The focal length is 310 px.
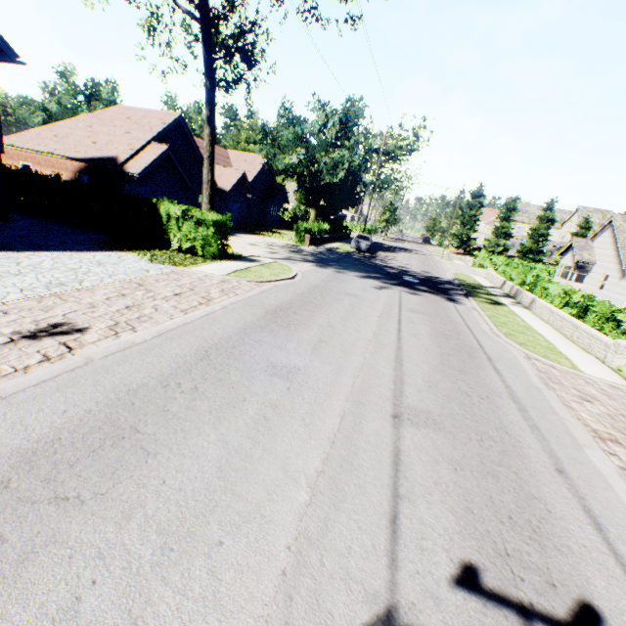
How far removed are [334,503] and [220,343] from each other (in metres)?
4.40

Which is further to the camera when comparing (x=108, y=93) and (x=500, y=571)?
(x=108, y=93)

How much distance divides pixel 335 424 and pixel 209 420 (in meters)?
1.99

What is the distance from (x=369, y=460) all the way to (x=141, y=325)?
5.76 m

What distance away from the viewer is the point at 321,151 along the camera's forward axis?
30.8 metres

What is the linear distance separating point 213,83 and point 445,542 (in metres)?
17.0

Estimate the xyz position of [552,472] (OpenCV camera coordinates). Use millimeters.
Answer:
(3853, 2577, 5043)

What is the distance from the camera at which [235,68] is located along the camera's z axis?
16.2 meters

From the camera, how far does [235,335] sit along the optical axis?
25.1ft

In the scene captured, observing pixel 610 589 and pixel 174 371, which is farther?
pixel 174 371

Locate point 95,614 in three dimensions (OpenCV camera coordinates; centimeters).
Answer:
(-170, 236, 245)

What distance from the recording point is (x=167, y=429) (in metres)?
4.39

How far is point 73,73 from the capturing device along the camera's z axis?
236 feet

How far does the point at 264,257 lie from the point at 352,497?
15452mm

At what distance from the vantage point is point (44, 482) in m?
3.36

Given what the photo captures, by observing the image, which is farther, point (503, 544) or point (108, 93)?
point (108, 93)

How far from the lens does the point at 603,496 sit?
475 cm

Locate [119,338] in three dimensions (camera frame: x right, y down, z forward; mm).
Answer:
(-3990, 535, 6465)

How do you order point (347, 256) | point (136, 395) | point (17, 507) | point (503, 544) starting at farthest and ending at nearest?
point (347, 256) → point (136, 395) → point (503, 544) → point (17, 507)

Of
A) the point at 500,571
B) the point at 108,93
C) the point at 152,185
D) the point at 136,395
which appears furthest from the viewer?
the point at 108,93

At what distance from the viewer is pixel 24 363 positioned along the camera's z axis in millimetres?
5156

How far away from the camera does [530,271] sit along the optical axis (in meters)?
22.9

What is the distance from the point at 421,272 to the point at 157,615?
84.0ft
